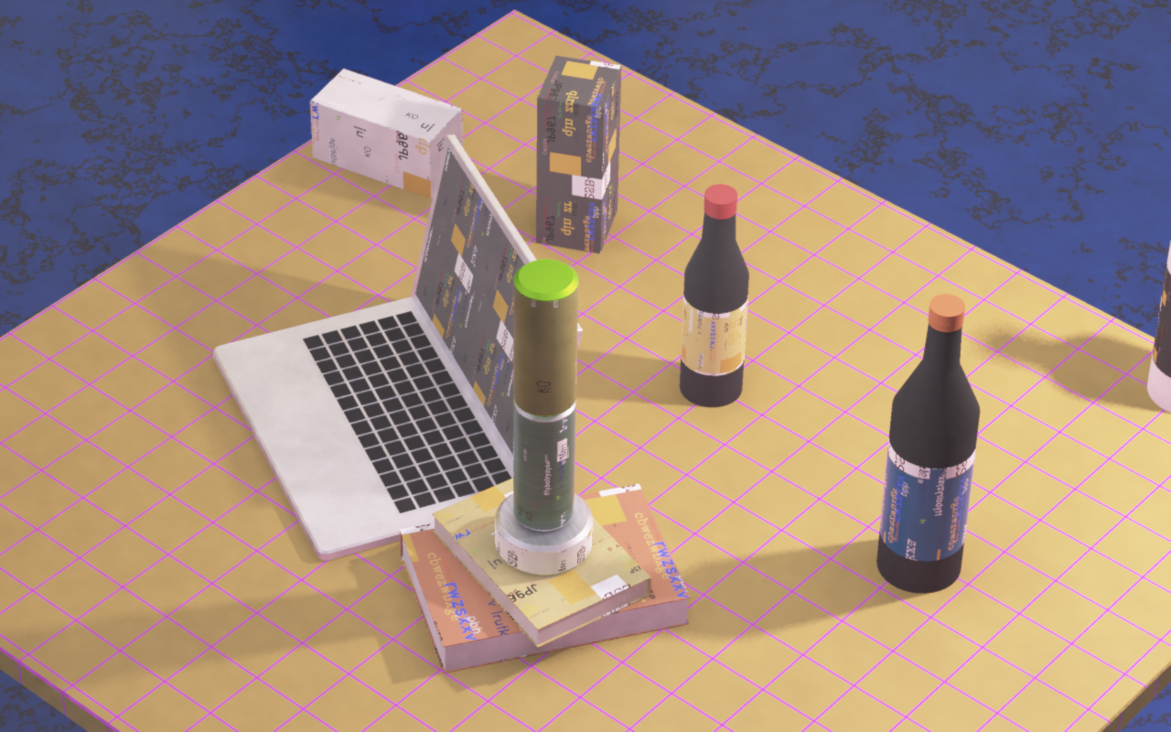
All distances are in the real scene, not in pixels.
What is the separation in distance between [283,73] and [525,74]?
108.0cm

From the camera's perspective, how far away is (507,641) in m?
2.93

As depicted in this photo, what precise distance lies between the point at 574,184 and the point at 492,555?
1.653 feet

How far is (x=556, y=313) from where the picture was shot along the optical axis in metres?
2.77

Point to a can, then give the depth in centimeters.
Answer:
(545, 337), 278.4 centimeters

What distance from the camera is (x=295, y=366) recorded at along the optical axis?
10.553 feet

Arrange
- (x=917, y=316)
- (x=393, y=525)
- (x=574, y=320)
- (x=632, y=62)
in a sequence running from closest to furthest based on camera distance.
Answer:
(x=574, y=320) < (x=393, y=525) < (x=917, y=316) < (x=632, y=62)

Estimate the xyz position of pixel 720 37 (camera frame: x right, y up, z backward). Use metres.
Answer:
(0.187, 0.454, -4.699)

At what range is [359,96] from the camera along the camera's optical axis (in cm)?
344.3

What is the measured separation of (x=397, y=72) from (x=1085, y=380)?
1623 mm

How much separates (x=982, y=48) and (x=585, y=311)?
5.054 ft

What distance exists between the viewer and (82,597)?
2994 millimetres

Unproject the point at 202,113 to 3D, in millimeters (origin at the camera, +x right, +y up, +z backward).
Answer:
(-513, 339, -4548)

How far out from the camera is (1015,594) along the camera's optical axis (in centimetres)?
301.5

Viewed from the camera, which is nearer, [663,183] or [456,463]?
[456,463]

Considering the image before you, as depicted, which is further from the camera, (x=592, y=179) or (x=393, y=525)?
(x=592, y=179)

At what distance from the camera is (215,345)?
10.684 feet

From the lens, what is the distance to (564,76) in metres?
3.29

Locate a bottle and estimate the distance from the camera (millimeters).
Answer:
(714,307), 3120 millimeters
